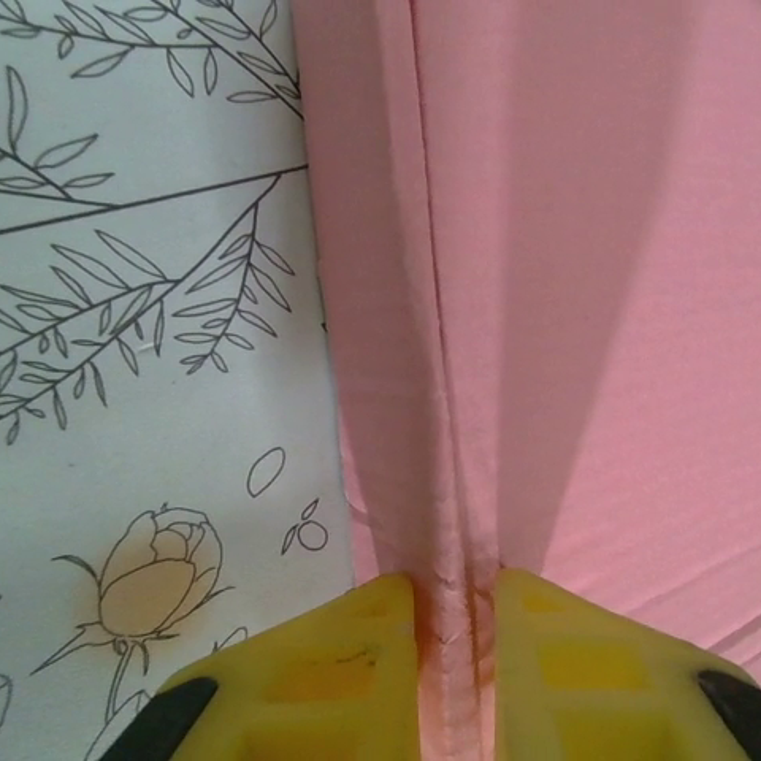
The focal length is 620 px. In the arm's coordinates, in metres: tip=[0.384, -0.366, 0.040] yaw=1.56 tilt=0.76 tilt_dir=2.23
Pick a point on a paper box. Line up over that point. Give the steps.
Paper box: pixel (646, 317)
Where the gripper would land: (448, 603)
Gap right in the picture ≈ 0.066 m
Gap up in the picture ≈ 0.048 m
Picture right, in the arm's axes = (cos(yaw), sin(yaw)) = (cos(1.56), sin(1.56)) = (0.011, 1.000)
Picture up, in the arm's axes = (-sin(yaw), cos(yaw)) = (-1.000, 0.011)
Move = gap right * picture right + gap up * picture up = 0.066 * (0.011, 1.000) + 0.048 * (-1.000, 0.011) = (-0.047, 0.067) m
Target = tip + move = (0.384, -0.366) + (-0.047, 0.067) = (0.337, -0.299) m
Distance to move = sqrt((-0.047)^2 + 0.067^2) = 0.082 m
Lined up already (within 0.02 m)? 0.082 >= 0.02, so no
